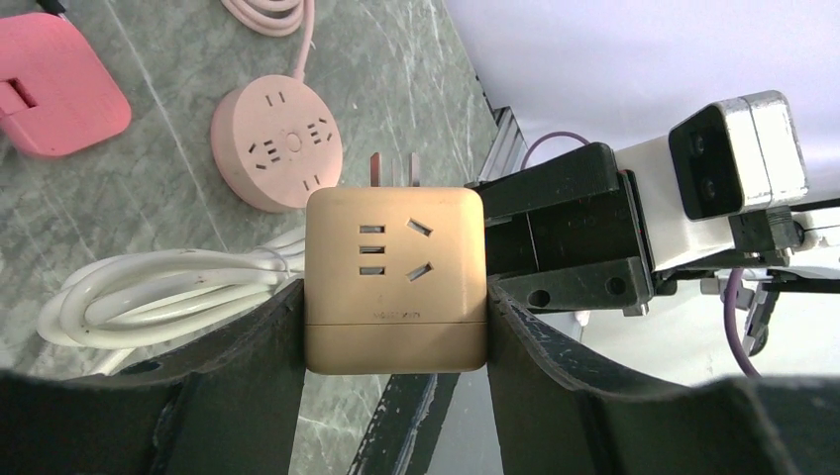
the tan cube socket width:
2.1 in
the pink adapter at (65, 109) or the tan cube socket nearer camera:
the tan cube socket
